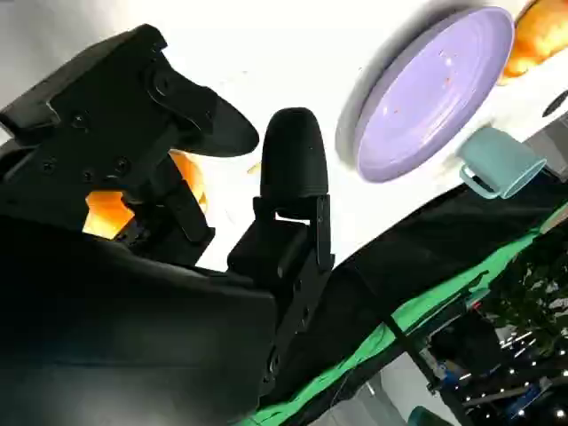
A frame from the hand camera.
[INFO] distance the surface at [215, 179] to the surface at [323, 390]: 94.5 centimeters
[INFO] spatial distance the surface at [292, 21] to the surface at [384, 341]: 90.1 centimeters
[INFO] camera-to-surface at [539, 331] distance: 368.5 centimeters
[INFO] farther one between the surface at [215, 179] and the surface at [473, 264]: the surface at [473, 264]
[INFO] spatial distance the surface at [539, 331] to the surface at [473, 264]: 370.3 centimeters
